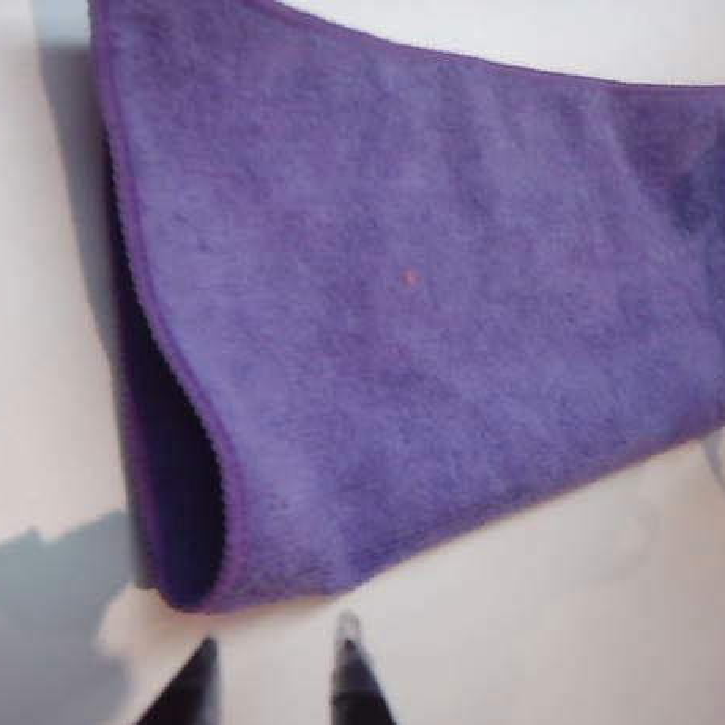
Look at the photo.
side-to-side offset of the cloth at column 435, row 287 from fingertips
A rough figure will do. Spell it out.
Three centimetres to the right.
Would the gripper still be short of the cloth at column 435, row 287 after advancing 9.8 centimetres in the direction it points? (Y/N)
Y.
